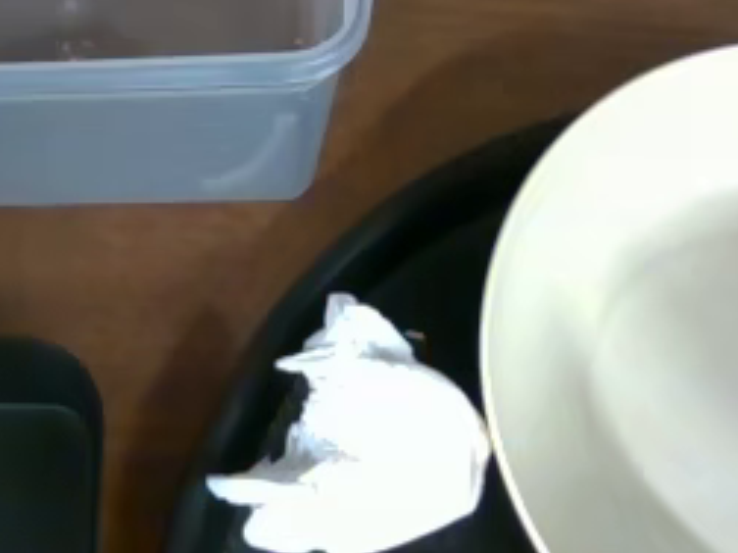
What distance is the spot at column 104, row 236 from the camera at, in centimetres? around 31.8 centimetres
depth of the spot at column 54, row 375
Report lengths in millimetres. around 290 millimetres
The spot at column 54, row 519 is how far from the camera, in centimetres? around 27.9 centimetres
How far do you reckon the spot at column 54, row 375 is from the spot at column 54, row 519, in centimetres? around 4.4 centimetres
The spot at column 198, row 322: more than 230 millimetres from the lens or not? yes
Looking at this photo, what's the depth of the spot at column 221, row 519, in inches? around 10.7 inches
